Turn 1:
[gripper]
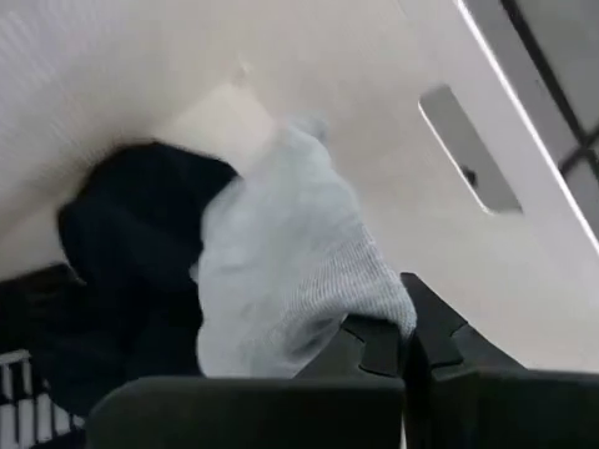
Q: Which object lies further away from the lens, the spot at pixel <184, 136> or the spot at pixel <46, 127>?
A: spot at pixel <184, 136>
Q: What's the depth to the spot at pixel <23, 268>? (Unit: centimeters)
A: 29.0
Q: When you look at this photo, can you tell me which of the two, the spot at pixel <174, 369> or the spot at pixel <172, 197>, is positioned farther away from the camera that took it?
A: spot at pixel <172, 197>
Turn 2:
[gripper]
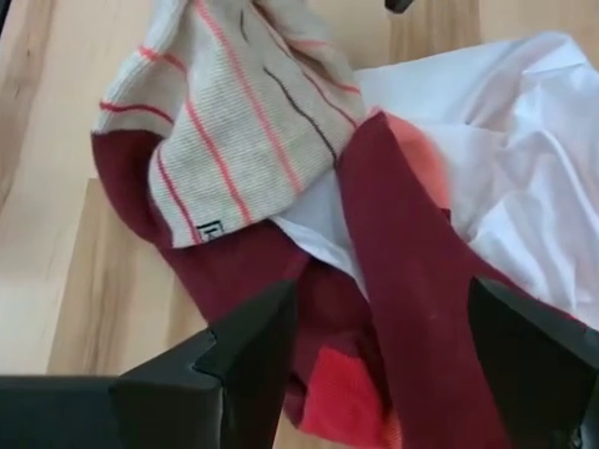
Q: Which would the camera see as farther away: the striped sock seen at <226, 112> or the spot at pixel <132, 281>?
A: spot at pixel <132, 281>
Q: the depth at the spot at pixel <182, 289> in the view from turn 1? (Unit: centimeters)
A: 25.8
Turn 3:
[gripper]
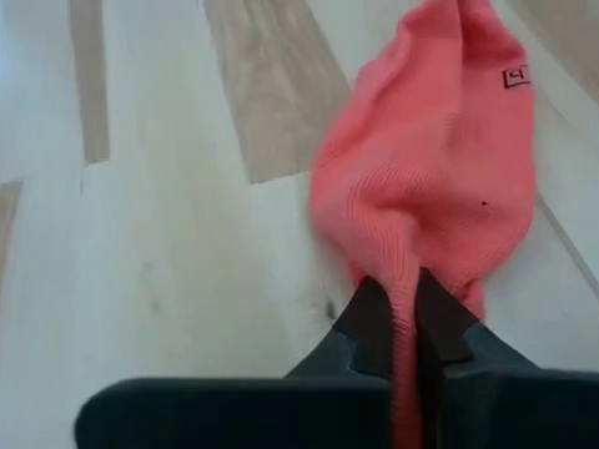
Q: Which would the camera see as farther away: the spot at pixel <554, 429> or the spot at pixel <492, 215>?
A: spot at pixel <492, 215>
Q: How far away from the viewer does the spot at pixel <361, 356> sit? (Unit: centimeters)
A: 6.4
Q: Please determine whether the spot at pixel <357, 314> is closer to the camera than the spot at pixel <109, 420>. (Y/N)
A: N
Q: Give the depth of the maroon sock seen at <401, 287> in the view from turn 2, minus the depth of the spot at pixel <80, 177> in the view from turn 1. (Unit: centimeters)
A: -13.8
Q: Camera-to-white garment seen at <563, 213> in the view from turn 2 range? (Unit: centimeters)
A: 13.3
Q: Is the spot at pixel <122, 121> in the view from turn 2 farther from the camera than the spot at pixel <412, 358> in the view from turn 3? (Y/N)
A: Y
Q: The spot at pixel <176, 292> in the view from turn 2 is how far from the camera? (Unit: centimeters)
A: 17.2
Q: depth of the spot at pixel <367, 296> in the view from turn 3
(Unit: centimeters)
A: 9.1
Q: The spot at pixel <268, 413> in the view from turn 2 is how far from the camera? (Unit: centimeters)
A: 8.2
